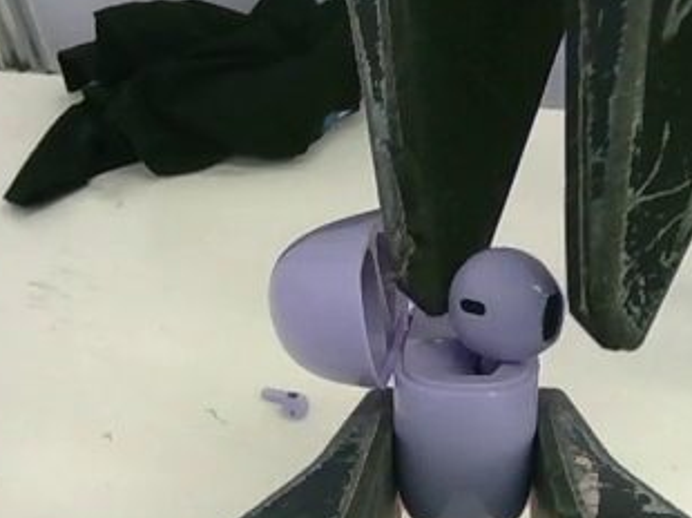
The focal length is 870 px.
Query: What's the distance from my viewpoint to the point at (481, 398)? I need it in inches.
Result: 4.3 inches from the camera.
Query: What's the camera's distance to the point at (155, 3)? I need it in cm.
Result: Around 72.4 centimetres.
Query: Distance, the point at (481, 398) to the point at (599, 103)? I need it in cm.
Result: Estimated: 4.0 centimetres.
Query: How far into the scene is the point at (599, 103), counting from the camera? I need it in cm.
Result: About 9.3 centimetres from the camera.
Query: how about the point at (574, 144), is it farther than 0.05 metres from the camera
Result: yes
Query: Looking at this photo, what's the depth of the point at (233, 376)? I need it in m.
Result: Roughly 0.527 metres.
